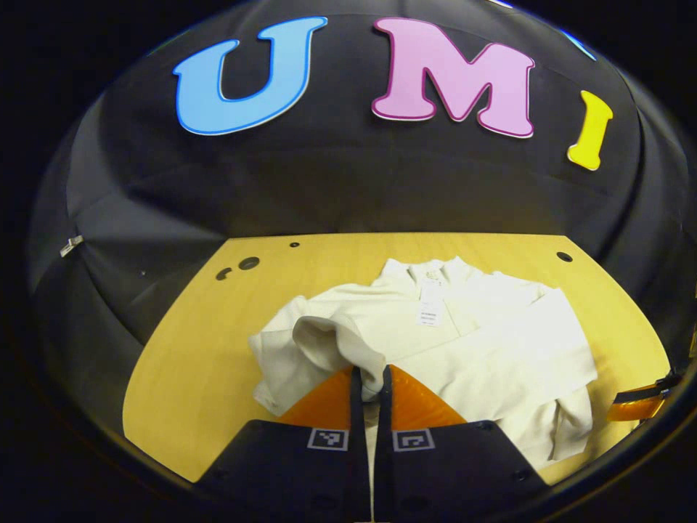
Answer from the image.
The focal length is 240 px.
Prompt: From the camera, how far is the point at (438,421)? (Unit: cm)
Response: about 6.8 cm

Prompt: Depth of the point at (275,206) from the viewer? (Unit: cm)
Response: about 53.1 cm

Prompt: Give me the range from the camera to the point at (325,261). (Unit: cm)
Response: about 51.2 cm

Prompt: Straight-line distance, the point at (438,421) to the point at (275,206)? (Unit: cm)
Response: about 55.7 cm

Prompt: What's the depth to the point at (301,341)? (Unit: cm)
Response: about 15.9 cm

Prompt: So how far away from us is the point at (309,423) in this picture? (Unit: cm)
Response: about 7.2 cm

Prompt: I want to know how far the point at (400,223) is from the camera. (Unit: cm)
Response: about 56.8 cm

